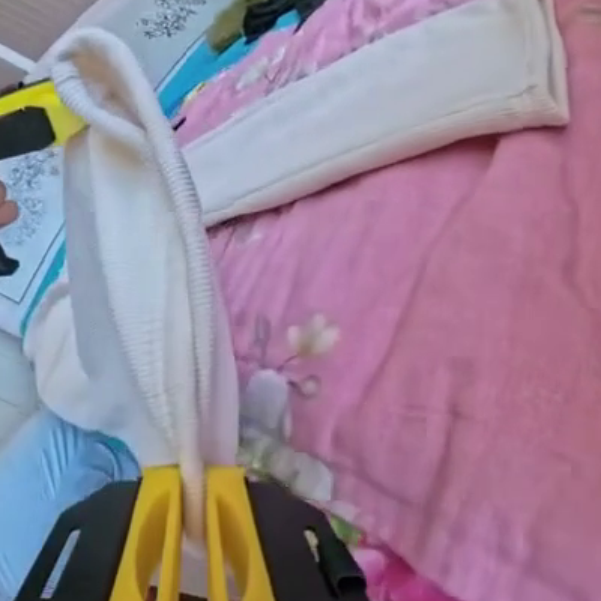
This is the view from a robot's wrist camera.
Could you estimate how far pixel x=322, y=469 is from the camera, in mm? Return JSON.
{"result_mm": 190}
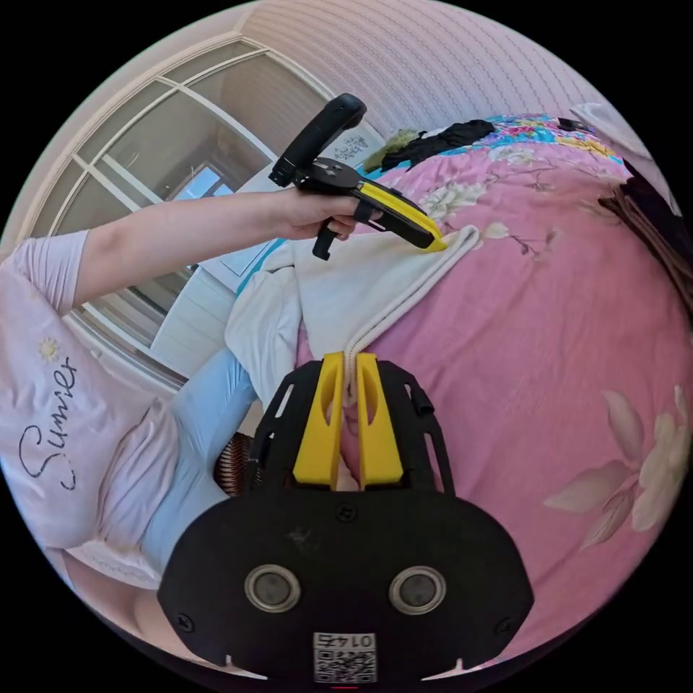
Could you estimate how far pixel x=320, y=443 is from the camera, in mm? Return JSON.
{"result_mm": 69}
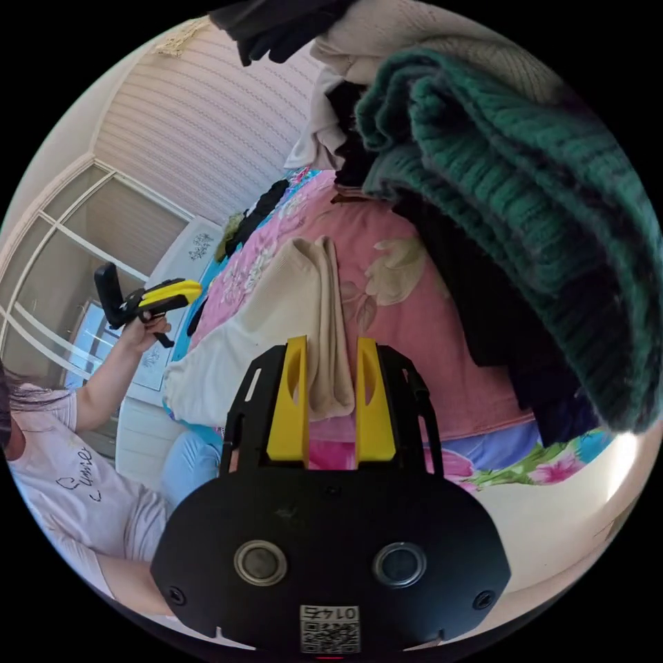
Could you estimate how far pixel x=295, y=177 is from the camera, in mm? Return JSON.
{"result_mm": 791}
